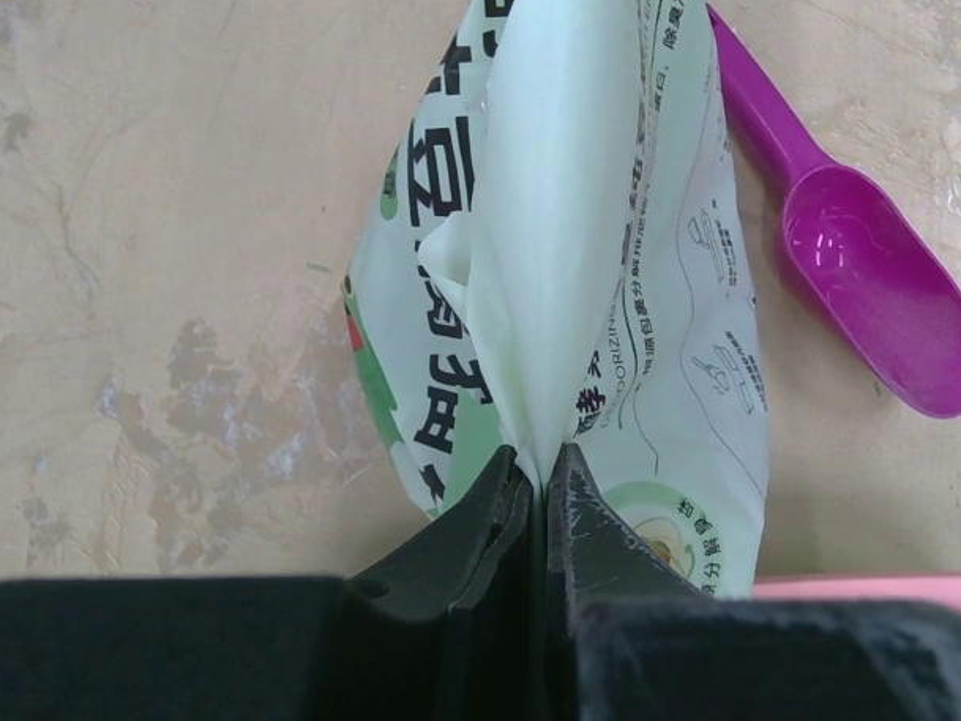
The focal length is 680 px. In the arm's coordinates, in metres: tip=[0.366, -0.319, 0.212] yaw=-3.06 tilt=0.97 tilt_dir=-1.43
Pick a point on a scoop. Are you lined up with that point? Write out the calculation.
Scoop: at (860, 264)
Where the gripper would land, going straight down: (597, 451)
Offset right in the image ~ 0.127 m
Offset up in the image ~ 0.088 m
Image right, in the arm's axes = (cos(yaw), sin(yaw)) = (cos(-3.06), sin(-3.06)) = (-0.997, -0.082)
Image up, in the arm's axes = (-sin(yaw), cos(yaw)) = (0.082, -0.997)
Move = offset right * image right + offset up * image up = 0.127 * (-0.997, -0.082) + 0.088 * (0.082, -0.997) = (-0.119, -0.098) m
New position = tip + move = (0.366, -0.319) + (-0.119, -0.098) = (0.247, -0.417) m
Distance to move = sqrt((-0.119)**2 + (-0.098)**2) = 0.154 m
Lined up (within 0.02 m)? 0.154 >= 0.02, so no
